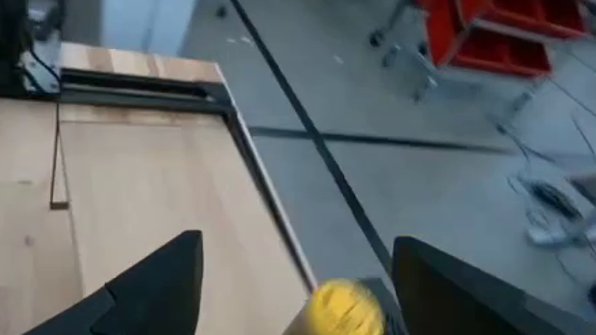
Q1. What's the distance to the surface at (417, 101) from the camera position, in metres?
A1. 3.17 m or so.

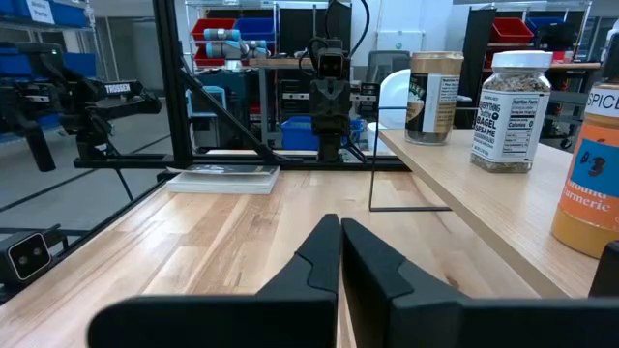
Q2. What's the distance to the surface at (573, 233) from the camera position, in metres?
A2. 0.17 m or so.

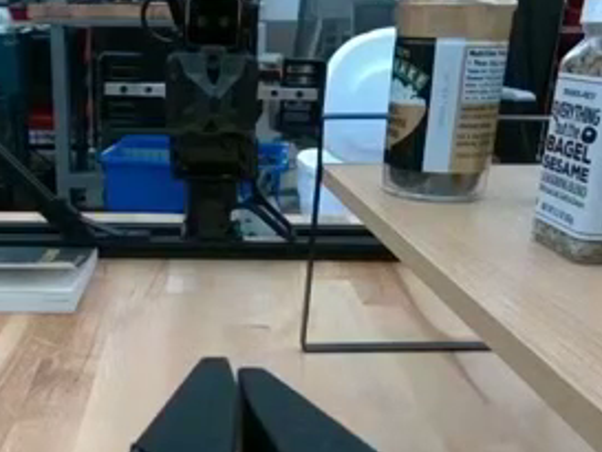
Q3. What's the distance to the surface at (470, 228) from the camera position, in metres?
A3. 0.37 m or so.

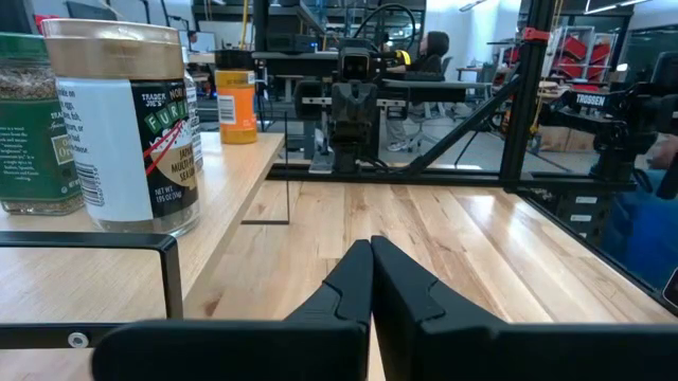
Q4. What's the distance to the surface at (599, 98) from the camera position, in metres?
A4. 0.81 m or so.

